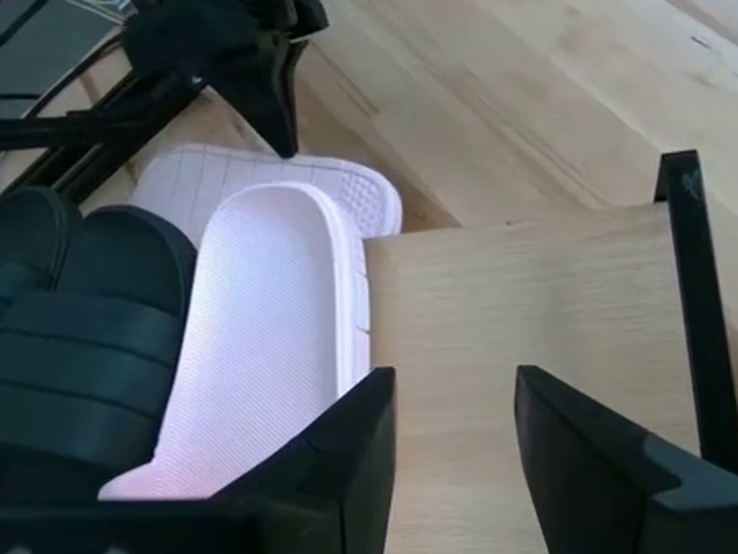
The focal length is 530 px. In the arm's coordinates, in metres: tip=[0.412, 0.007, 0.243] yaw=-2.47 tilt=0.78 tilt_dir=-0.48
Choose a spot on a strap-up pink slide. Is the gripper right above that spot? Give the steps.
Strap-up pink slide: at (275, 346)
Spot straight below the gripper: (578, 450)
Offset right in the image ~ -0.099 m
Offset up in the image ~ 0.034 m
Image right, in the arm's axes = (cos(yaw), sin(yaw)) = (cos(-2.47), sin(-2.47)) = (-0.783, -0.622)
Image up, in the arm's axes = (-sin(yaw), cos(yaw)) = (0.622, -0.783)
Move = offset right * image right + offset up * image up = -0.099 * (-0.783, -0.622) + 0.034 * (0.622, -0.783) = (0.099, 0.035) m
Target = tip + move = (0.412, 0.007) + (0.099, 0.035) = (0.511, 0.042) m
Length of the move = sqrt(0.099**2 + 0.035**2) = 0.105 m
Lined up (within 0.02 m)? 0.105 >= 0.02, so no
